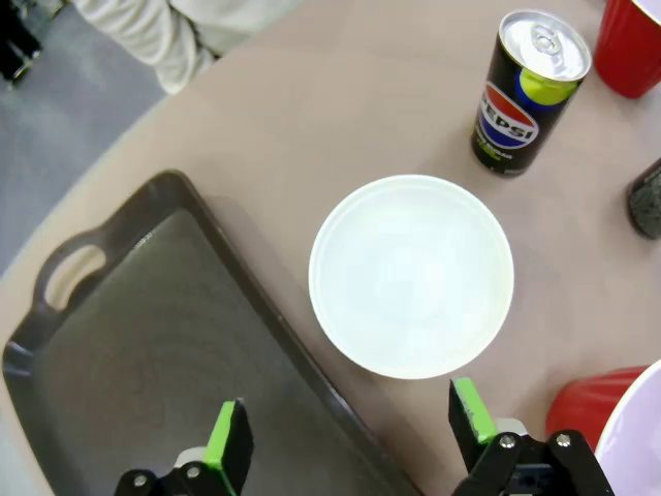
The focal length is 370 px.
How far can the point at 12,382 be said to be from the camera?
0.800 ft

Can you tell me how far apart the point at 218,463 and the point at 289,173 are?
0.682 feet

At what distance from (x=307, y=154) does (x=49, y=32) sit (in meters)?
2.680

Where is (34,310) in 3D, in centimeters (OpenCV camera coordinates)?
(-25.6, 4.8, 26.2)

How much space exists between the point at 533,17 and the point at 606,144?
171 millimetres

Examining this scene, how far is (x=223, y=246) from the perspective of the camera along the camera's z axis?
0.808 feet

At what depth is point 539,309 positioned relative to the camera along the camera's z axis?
234 mm

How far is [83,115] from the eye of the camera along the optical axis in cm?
145.1

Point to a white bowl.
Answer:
(412,274)

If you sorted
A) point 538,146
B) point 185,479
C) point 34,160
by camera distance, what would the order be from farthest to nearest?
1. point 34,160
2. point 538,146
3. point 185,479

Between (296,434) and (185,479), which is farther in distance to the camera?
(296,434)

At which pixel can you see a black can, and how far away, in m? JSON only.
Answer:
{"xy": [527, 88], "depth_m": 0.168}

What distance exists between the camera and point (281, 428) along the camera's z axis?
22.6cm

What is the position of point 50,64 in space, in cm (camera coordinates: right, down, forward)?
(-161.1, -113.4, 158.7)

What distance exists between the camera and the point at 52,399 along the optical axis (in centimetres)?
23.9

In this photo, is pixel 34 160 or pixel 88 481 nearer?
pixel 88 481

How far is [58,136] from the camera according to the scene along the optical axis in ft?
4.738

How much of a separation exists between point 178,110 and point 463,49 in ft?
0.828

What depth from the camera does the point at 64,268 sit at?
266 mm
